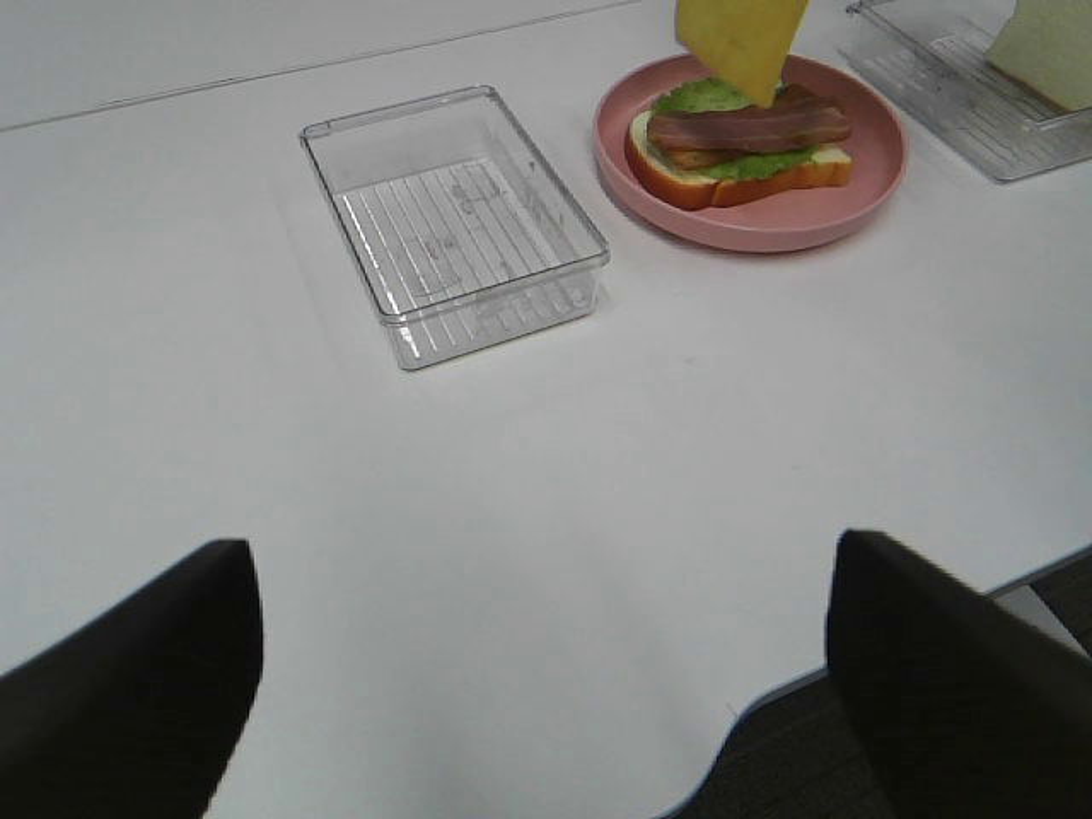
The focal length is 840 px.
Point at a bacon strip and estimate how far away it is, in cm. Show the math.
Location: (802, 120)
Endpoints: (655, 144), (837, 108)
Apparent size = √((837 − 655)² + (144 − 108)²) = 186 px
Real size ≈ 13.0 cm
Distance from the camera = focal length × real size ÷ apparent size = 840 × 13.0 ÷ 186 = 58.7 cm
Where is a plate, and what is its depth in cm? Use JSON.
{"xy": [794, 220], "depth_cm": 55.0}
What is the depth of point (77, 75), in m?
0.670
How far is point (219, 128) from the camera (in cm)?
62.3
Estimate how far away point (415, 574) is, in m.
0.389
